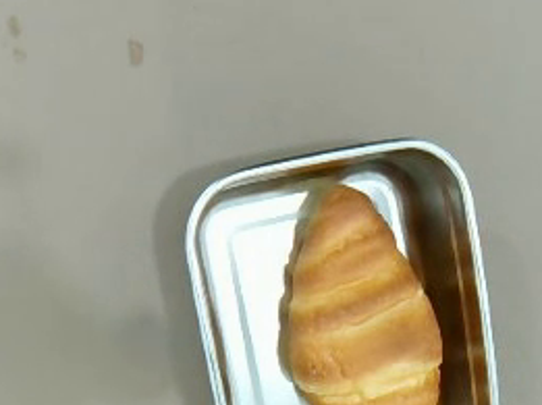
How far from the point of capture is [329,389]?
32.7 cm

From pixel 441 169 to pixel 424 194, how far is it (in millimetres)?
24

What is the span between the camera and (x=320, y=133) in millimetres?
367

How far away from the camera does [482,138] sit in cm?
38.6

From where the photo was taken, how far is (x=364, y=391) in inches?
12.69

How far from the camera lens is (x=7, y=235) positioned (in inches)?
13.19

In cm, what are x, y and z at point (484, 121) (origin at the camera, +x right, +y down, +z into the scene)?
(11.2, -4.4, 38.6)

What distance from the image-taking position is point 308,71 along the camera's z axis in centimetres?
36.6

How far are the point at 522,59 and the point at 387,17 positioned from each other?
8.0 cm

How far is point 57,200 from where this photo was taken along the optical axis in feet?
1.116

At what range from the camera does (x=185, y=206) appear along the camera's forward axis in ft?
1.158

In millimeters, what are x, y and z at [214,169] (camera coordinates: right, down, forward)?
(-26, -16, 356)

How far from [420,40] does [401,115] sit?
0.134 ft

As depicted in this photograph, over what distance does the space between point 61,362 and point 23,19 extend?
16.4 centimetres

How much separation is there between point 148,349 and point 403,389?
121mm

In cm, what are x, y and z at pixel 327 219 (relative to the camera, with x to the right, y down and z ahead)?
(2.5, 0.7, 34.1)

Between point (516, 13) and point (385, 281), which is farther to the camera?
point (516, 13)

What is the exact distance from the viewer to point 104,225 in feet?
1.131

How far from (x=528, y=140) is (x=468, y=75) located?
0.048m
